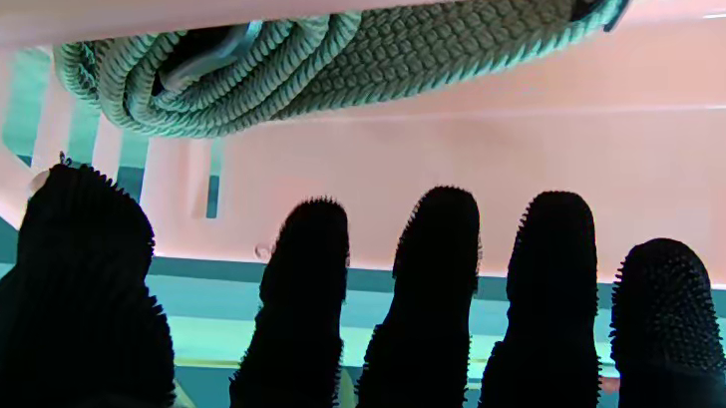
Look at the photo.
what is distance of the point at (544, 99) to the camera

It's roughly 17.7 centimeters from the lens.

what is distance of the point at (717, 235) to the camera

It's roughly 15.4 centimeters from the lens.

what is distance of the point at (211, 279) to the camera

It's roughly 43.3 centimeters from the lens.

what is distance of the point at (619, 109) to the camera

It's roughly 16.9 centimeters from the lens.

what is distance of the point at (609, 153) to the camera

It's roughly 16.8 centimeters from the lens.

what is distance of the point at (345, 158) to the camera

It's roughly 19.7 centimeters from the lens.

